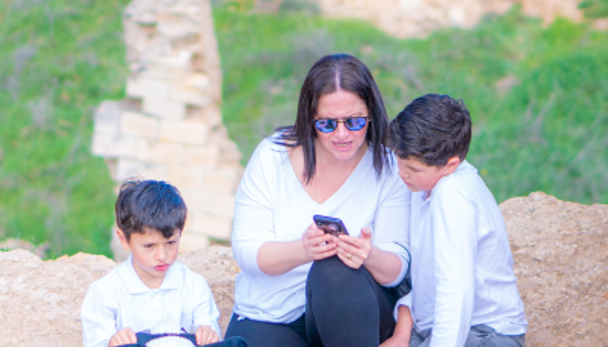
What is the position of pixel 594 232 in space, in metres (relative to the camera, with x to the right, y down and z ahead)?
(1.43, 0.30, 4.79)

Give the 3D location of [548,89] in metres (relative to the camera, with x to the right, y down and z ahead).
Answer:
(3.41, -1.16, 13.70)

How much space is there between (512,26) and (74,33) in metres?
6.81

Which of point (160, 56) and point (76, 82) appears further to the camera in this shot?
point (76, 82)

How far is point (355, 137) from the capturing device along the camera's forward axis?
3.31 meters

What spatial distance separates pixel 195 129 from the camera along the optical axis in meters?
9.60

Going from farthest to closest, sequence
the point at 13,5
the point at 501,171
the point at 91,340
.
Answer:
the point at 13,5
the point at 501,171
the point at 91,340

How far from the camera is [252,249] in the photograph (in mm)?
3401

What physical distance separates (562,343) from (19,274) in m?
2.75

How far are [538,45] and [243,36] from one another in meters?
4.49

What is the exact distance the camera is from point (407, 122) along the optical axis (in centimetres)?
322

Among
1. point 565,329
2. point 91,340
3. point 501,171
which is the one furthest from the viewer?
point 501,171

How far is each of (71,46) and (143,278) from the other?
37.3 ft

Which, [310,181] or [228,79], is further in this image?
[228,79]

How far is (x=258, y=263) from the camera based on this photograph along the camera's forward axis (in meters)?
3.39

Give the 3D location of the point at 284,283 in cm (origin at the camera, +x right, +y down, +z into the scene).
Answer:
(-7, 42, 353)

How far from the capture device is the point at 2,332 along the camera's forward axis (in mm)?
4313

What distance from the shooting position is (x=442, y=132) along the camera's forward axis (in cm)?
320

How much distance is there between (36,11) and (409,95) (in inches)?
236

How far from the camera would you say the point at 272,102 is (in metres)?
13.3

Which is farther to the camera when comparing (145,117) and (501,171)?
(501,171)

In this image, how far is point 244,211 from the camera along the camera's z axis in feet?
11.5

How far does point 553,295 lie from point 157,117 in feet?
19.7
